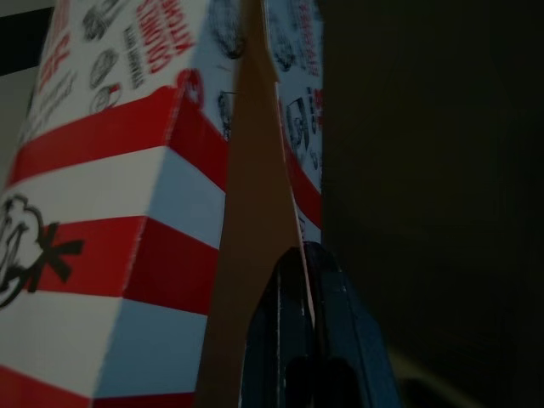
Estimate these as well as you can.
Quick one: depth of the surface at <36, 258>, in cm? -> Maybe 9.9 cm.
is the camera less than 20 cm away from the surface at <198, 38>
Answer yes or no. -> Yes
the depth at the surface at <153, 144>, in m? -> 0.087 m, roughly.
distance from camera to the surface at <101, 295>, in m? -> About 0.077 m.
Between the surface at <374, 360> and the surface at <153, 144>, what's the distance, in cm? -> Somewhere around 7.0 cm.
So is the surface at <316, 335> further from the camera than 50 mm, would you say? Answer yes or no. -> Yes
